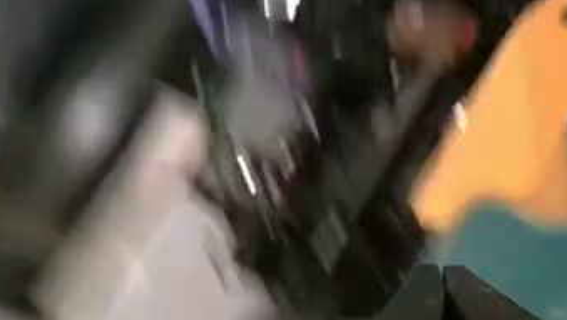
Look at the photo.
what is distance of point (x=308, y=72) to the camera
Approx. 9.6 ft.
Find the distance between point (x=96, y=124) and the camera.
Approx. 10.5 ft.
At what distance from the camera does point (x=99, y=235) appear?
Approx. 10.1 ft.
